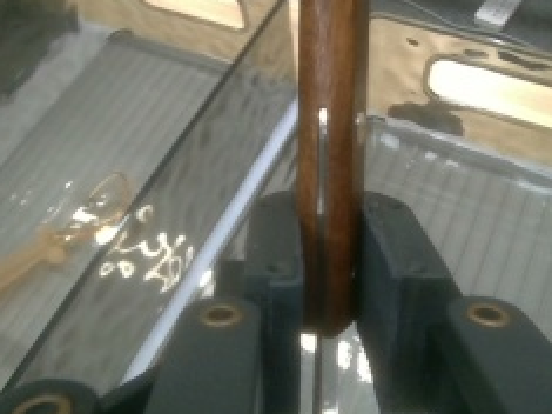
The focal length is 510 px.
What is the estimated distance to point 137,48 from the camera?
0.357m

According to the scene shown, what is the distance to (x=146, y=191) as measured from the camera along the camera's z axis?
20.9 centimetres

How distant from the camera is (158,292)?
9.76 inches

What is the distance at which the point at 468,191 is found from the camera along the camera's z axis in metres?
0.273

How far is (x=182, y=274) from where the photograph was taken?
0.263 m

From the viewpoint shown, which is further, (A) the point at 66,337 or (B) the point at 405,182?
(B) the point at 405,182

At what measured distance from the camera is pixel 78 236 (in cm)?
28.8

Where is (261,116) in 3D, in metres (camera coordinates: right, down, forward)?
(-0.008, -0.051, 0.286)

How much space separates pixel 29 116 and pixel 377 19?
8.98 inches

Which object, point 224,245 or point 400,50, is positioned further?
point 224,245

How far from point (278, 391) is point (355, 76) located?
0.052m

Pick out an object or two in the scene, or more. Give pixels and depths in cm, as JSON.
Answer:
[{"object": "wooden handle", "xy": [332, 92], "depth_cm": 8.6}]

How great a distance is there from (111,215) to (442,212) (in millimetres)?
183

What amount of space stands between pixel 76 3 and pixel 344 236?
31.0cm

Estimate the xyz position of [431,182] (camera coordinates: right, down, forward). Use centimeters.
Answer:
(8.5, -1.4, 27.9)

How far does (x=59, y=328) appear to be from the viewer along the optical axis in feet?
0.615

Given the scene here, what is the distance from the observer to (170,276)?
253 mm

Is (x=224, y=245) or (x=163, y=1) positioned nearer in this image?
(x=224, y=245)
